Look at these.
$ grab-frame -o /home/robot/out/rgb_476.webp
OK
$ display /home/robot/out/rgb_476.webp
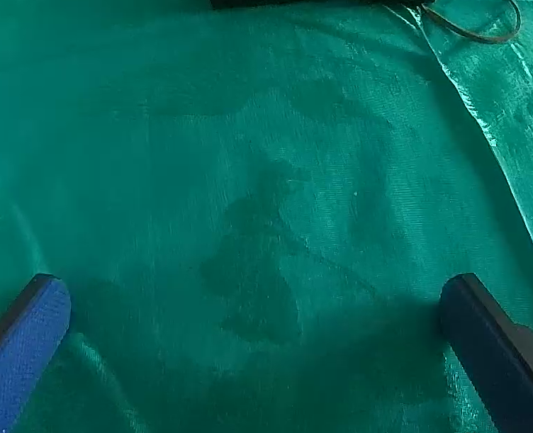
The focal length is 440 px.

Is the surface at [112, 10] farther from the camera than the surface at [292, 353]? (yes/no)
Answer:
yes
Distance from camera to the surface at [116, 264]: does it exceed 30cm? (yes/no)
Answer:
no
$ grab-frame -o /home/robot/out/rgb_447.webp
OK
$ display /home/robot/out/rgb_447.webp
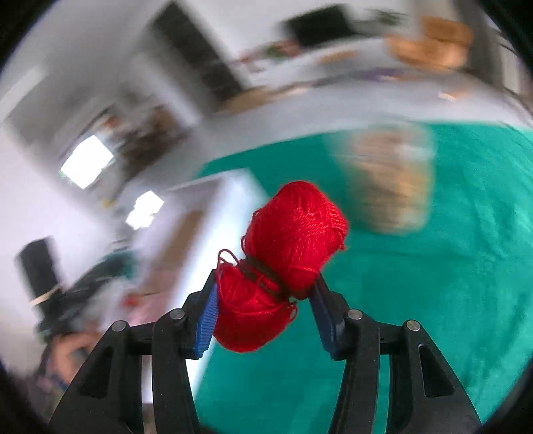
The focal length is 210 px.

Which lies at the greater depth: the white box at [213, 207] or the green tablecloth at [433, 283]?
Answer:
the white box
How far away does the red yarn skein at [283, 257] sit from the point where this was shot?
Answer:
10.7cm
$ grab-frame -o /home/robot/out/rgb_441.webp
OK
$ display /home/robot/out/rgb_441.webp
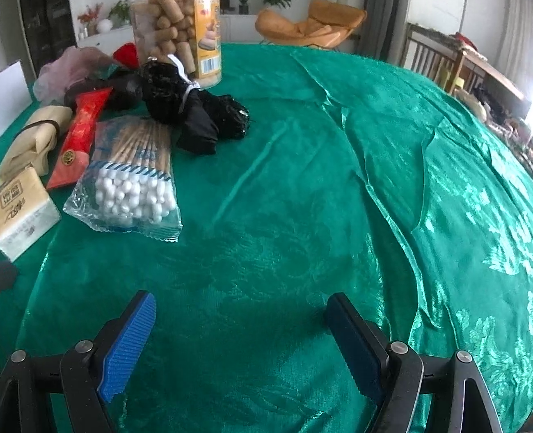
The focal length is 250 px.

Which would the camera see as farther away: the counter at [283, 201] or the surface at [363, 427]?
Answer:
the counter at [283, 201]
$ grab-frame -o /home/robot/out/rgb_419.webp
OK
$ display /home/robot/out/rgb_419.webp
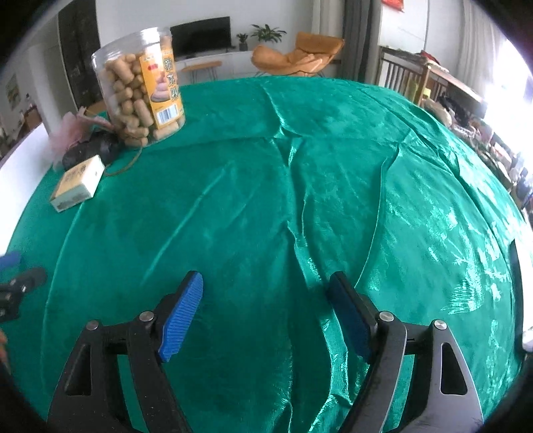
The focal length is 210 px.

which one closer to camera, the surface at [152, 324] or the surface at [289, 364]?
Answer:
the surface at [152, 324]
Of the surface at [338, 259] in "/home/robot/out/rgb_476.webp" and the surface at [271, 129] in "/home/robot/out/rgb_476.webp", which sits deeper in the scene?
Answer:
the surface at [271, 129] in "/home/robot/out/rgb_476.webp"
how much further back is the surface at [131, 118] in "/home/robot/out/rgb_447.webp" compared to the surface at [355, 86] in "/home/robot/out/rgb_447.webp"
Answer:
147.4cm
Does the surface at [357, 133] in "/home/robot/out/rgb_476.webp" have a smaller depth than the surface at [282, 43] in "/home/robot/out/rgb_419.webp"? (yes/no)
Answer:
yes
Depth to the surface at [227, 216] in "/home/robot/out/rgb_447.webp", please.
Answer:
43.7cm
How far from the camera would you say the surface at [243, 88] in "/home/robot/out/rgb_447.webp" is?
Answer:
297.4cm
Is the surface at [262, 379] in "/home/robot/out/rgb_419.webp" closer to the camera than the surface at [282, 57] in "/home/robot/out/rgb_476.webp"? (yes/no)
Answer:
yes
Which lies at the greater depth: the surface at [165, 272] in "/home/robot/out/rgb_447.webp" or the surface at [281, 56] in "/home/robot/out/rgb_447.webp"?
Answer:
the surface at [281, 56] in "/home/robot/out/rgb_447.webp"
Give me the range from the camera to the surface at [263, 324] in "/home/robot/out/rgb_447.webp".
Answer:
10.9cm
